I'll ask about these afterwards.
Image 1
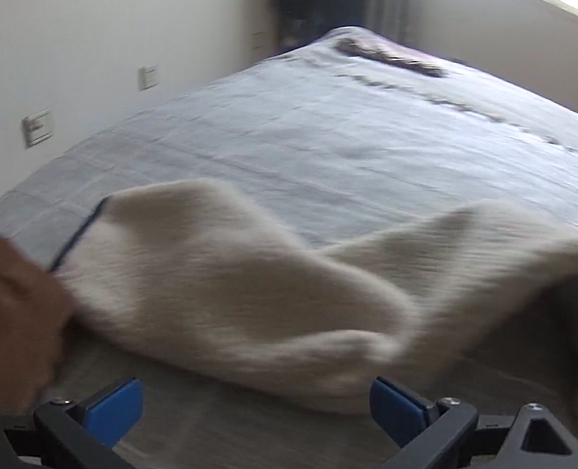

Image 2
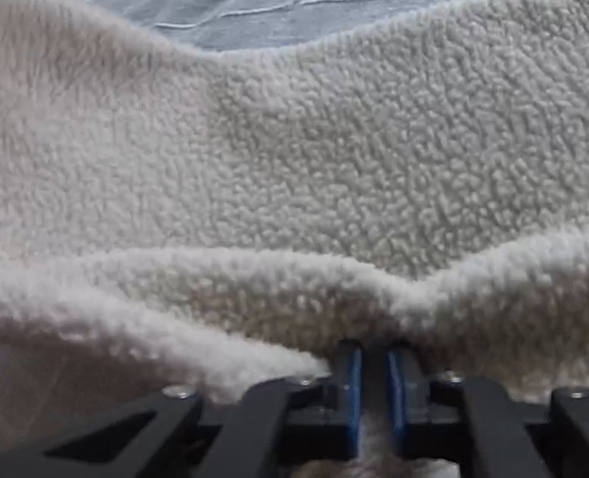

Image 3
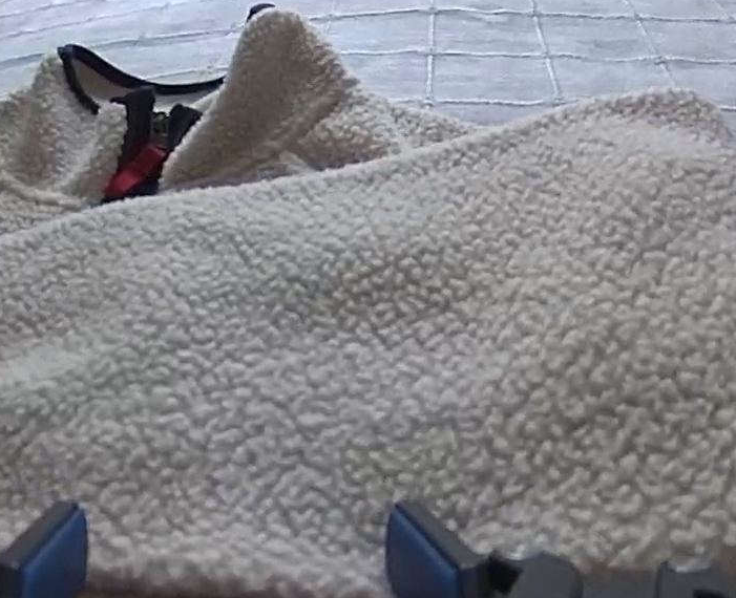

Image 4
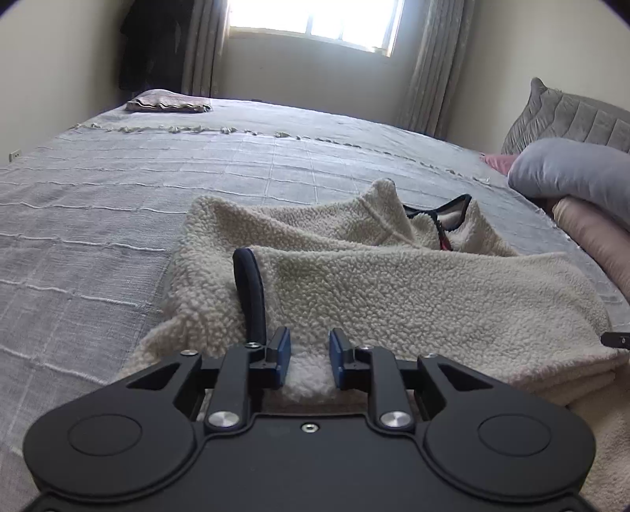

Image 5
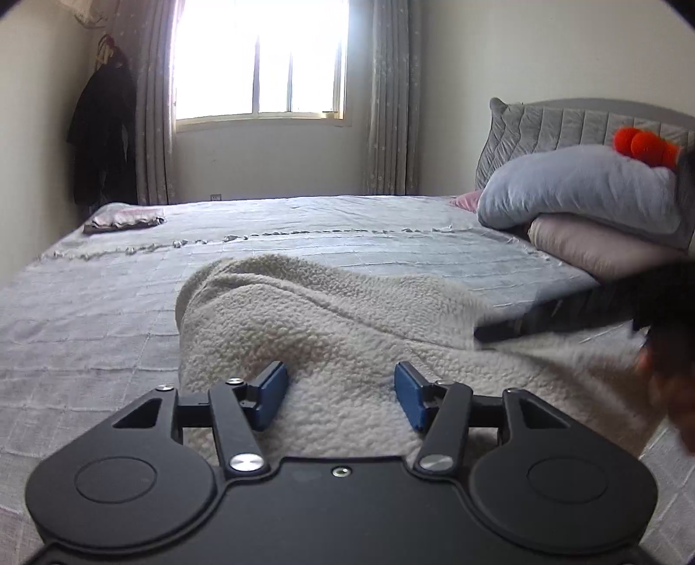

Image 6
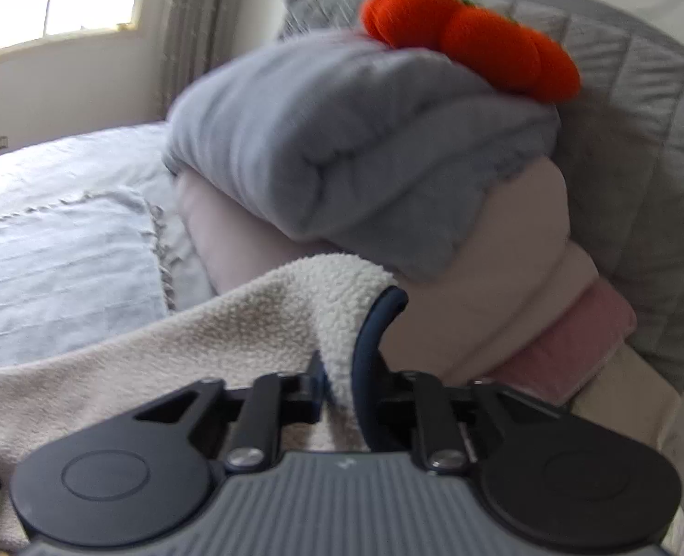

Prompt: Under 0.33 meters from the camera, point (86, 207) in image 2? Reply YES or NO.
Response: YES

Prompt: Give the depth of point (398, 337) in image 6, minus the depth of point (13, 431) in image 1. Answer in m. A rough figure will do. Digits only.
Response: 0.18

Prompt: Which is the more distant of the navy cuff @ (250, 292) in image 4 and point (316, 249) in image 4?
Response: point (316, 249) in image 4

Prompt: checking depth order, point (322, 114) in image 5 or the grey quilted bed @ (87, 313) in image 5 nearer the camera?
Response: grey quilted bed @ (87, 313) in image 5

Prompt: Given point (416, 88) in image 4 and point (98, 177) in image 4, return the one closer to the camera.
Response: point (98, 177) in image 4

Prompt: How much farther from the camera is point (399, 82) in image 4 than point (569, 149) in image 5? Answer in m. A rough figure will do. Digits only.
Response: 1.16

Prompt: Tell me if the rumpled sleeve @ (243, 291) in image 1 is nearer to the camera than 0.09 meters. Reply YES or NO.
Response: NO

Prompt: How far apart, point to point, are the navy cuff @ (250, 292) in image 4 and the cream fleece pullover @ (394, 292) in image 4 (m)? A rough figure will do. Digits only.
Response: 0.10

